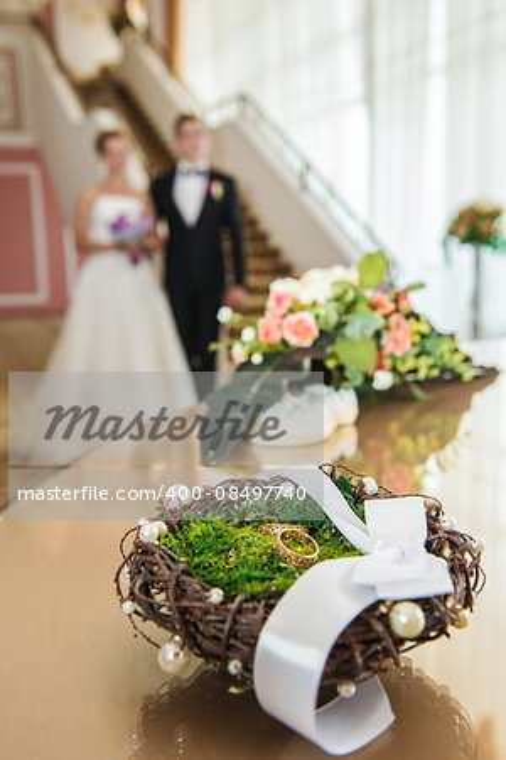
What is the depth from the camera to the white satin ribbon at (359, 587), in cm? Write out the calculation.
Opposite edges: (414, 496), (314, 745)
True size parallel to the image plane ≈ 21.4 cm
Size in pixels = √((414 - 314)² + (745 - 496)²) = 268 px
Focal length ≈ 720 px
Distance = focal length × true size / size in pixels = 720 × 21.4 / 268 = 57.5 cm
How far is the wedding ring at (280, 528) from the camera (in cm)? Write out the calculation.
Opposite edges: (259, 528), (307, 529)
True size parallel to the image plane ≈ 5.2 cm
Size in pixels = √((307 - 259)² + (529 - 528)²) = 48 px
Distance = focal length × true size / size in pixels = 720 × 5.2 / 48 = 78.0 cm
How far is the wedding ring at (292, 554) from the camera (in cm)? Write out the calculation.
Opposite edges: (275, 547), (319, 547)
True size parallel to the image plane ≈ 4.2 cm
Size in pixels = 319 - 275 = 44 px
Distance = focal length × true size / size in pixels = 720 × 4.2 / 44 = 68.7 cm
